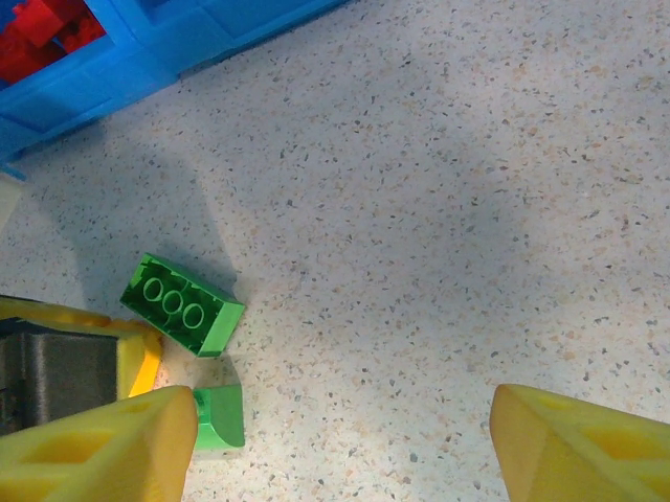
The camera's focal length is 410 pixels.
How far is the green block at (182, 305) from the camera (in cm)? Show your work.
Physical span ≈ 3.4 cm
Edges: (166, 334), (197, 278)
Span in pixels = √((197 - 166)² + (334 - 278)²) = 64 px
Distance = focal length × physical span / span in pixels = 410 × 3.4 / 64 = 21.8 cm
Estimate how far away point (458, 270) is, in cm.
19.5
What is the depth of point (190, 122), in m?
0.27
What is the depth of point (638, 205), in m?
0.18
